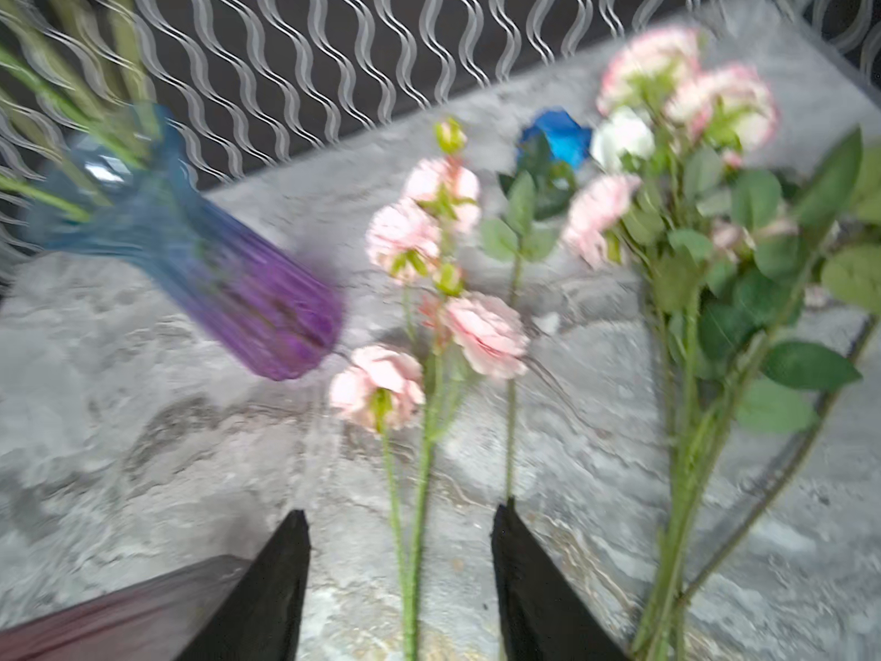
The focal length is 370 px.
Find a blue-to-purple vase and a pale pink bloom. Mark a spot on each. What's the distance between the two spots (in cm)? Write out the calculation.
Blue-to-purple vase: pixel (253, 297), depth ≈ 30.3 cm
Pale pink bloom: pixel (483, 324), depth ≈ 28.6 cm
Offset across the image ≈ 18.4 cm
Depth offset = 30.3 - 28.6 = 1.7 cm
Straight-line distance = √(offset across the image² + depth offset²) = √(18.4² + 1.7²) = 18.5 cm
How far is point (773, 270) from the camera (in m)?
0.24
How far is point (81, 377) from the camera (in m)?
0.49
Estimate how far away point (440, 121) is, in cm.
49.0
